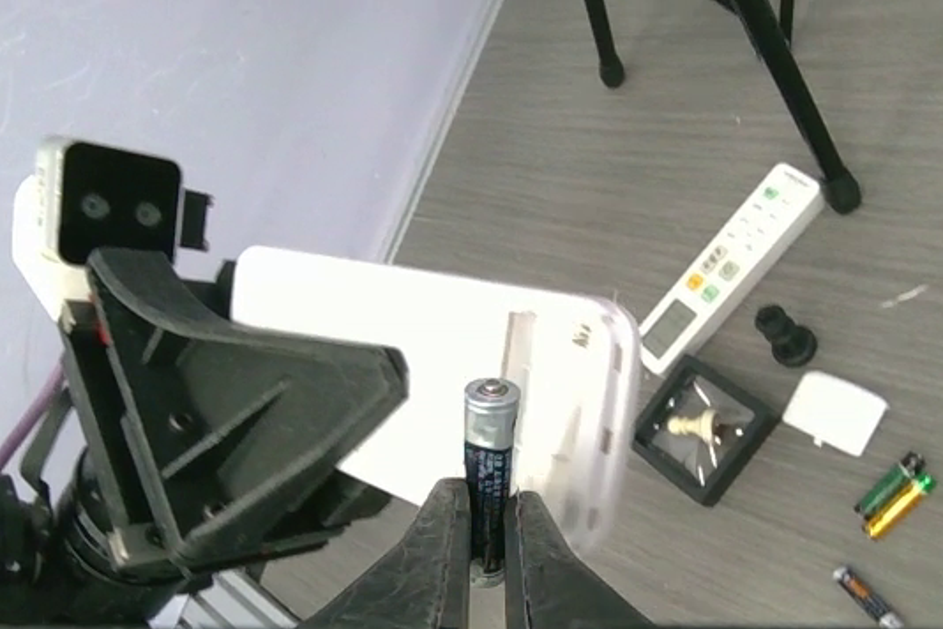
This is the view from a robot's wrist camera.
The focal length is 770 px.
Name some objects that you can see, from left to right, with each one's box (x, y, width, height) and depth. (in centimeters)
- black square box: [632, 355, 147, 152]; 46.2 cm
- white remote control: [639, 164, 186, 212]; 46.2 cm
- black chess pawn: [754, 306, 64, 62]; 44.2 cm
- white plastic cover: [782, 371, 106, 87]; 42.7 cm
- green battery: [855, 452, 70, 69]; 39.7 cm
- gold battery: [864, 474, 70, 65]; 39.2 cm

